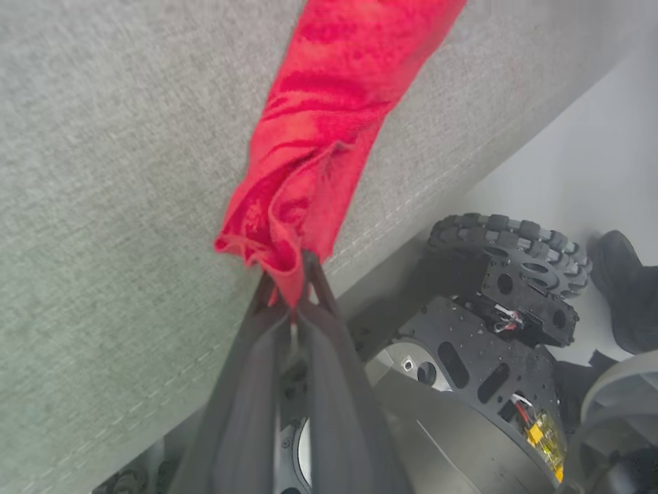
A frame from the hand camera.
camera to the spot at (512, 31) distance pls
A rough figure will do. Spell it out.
sixteen centimetres

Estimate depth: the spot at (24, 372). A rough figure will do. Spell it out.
nine centimetres

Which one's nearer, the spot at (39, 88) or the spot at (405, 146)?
the spot at (39, 88)

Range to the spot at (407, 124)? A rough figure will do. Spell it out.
fifteen centimetres

